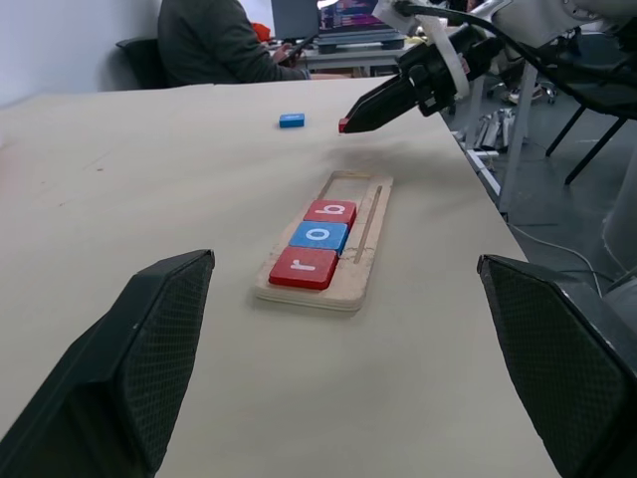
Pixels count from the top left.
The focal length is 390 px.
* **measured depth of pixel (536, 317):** 8 cm
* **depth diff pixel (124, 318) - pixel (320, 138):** -35 cm
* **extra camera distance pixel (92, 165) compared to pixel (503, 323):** 31 cm
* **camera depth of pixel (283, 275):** 20 cm
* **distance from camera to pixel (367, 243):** 23 cm
